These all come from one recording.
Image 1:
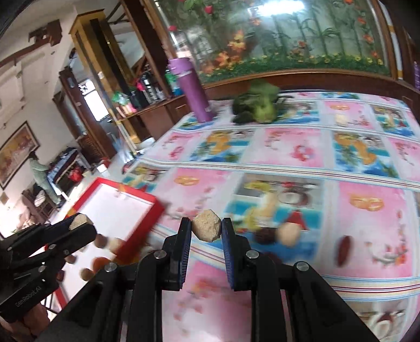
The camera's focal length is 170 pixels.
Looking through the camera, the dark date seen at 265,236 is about 0.153 metres away.
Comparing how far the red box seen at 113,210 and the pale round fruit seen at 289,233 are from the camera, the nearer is the pale round fruit.
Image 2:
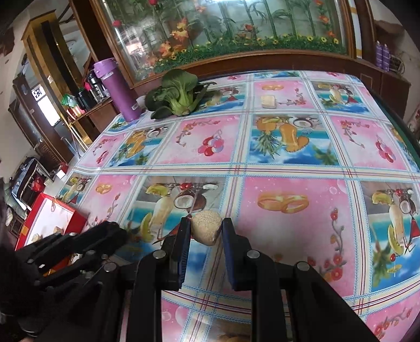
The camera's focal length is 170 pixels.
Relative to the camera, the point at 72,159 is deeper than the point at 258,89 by 2.325 metres.
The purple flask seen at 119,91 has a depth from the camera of 0.386 metres.
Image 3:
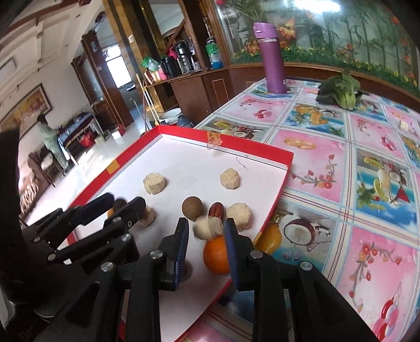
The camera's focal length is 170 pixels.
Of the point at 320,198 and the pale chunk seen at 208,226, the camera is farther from the point at 320,198.
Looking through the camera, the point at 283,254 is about 0.128 metres away.
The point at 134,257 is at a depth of 0.086 metres.
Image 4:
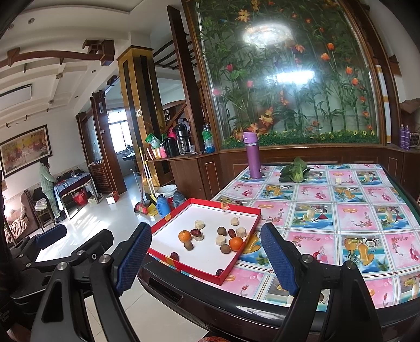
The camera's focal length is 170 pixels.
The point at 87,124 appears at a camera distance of 3.630 metres.
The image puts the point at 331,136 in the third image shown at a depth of 0.227 metres.
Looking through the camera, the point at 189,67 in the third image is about 1.479 metres away.
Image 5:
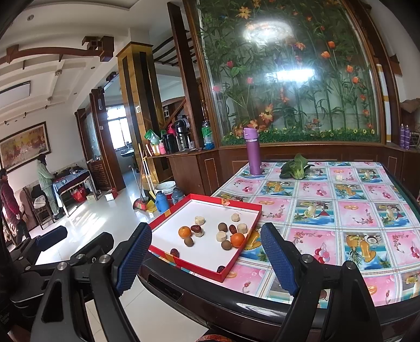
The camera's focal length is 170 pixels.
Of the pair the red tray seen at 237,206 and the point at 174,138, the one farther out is the point at 174,138.
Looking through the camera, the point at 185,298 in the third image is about 0.112 metres away.
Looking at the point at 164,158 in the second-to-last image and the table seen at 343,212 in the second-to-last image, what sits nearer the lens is the table seen at 343,212 in the second-to-last image.
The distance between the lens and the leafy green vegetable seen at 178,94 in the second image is 0.314 metres.
